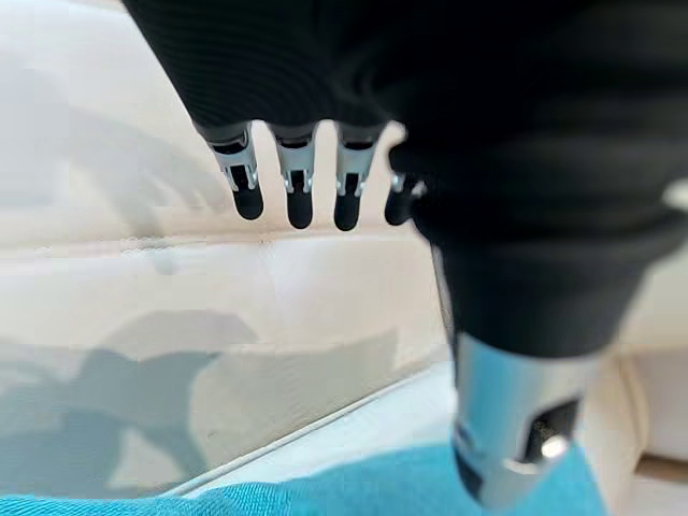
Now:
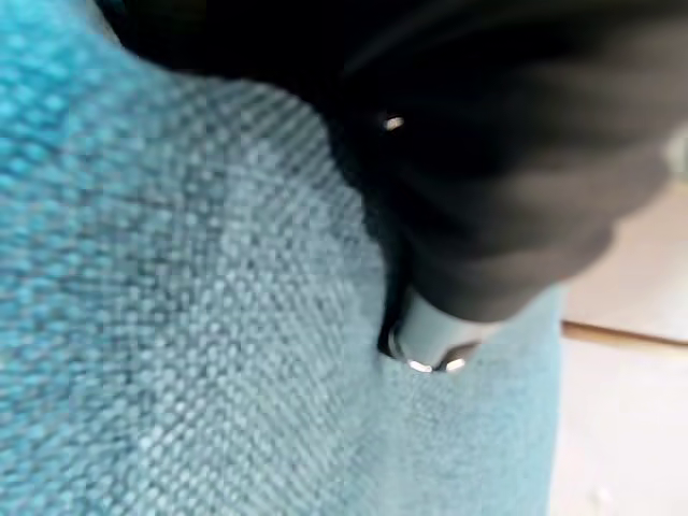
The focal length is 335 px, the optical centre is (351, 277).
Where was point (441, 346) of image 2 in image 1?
moved
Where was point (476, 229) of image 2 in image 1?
moved
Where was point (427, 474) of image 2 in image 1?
out of view
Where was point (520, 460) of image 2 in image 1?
out of view
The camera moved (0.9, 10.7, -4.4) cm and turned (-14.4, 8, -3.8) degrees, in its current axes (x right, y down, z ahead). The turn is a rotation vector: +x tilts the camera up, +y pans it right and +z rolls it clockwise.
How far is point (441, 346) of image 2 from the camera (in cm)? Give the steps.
Match in image 1: it moved, so can't triangulate
Estimated depth: about 8.3 cm
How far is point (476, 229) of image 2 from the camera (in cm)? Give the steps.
Match in image 1: it moved, so can't triangulate
Estimated depth: about 6.2 cm
